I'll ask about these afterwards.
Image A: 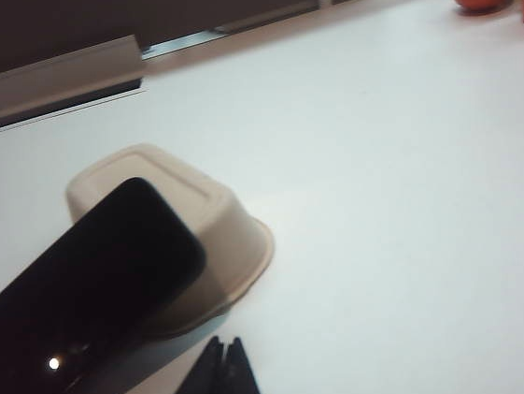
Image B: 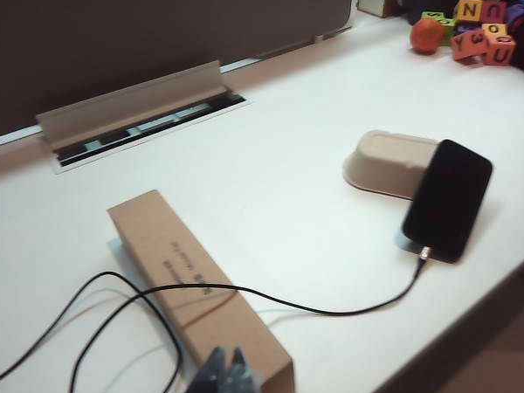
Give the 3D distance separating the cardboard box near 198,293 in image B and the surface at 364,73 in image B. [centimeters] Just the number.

69.7

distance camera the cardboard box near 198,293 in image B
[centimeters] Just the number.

39.6

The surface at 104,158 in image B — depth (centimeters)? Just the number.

69.3

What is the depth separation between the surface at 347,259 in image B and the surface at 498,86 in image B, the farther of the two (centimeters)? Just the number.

32.4

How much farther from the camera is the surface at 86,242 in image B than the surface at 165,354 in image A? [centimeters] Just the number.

29.7

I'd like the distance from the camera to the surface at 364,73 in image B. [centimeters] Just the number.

90.3

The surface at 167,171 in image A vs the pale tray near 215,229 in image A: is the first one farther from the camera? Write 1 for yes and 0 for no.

1

